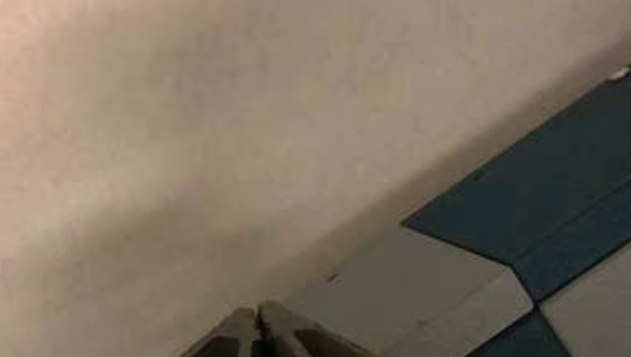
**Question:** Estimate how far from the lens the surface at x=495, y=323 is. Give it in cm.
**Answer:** 14.0 cm.

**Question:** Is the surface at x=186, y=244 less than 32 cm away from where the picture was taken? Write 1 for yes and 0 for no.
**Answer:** 1

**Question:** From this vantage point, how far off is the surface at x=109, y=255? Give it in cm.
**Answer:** 21.3 cm.

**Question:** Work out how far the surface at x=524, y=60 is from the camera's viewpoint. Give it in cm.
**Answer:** 22.8 cm.

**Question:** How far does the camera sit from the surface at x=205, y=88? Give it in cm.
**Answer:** 21.3 cm.

